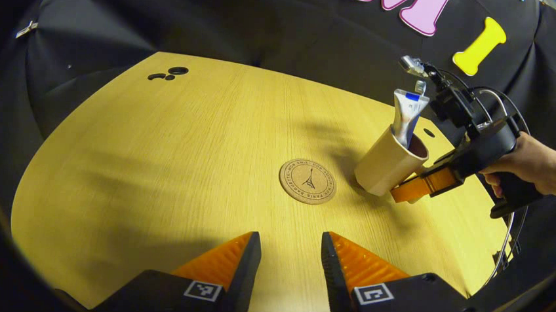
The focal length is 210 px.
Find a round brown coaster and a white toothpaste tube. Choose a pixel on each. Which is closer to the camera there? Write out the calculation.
Round brown coaster: pixel (306, 179), depth ≈ 30.4 cm
White toothpaste tube: pixel (411, 103), depth ≈ 24.3 cm
Comparison: 24.3 < 30.4
Closer: white toothpaste tube
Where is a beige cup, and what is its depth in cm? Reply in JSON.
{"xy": [391, 161], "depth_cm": 27.1}
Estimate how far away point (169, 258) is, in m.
0.154
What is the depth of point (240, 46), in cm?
50.4
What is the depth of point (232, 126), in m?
0.346
